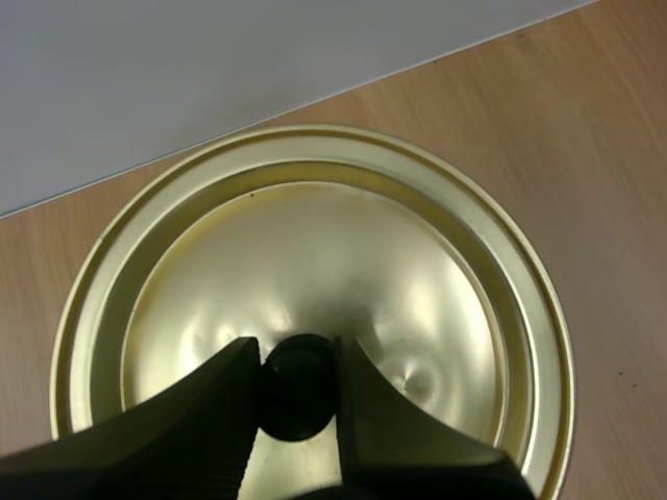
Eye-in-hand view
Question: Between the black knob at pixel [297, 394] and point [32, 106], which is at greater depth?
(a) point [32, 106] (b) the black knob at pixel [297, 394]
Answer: a

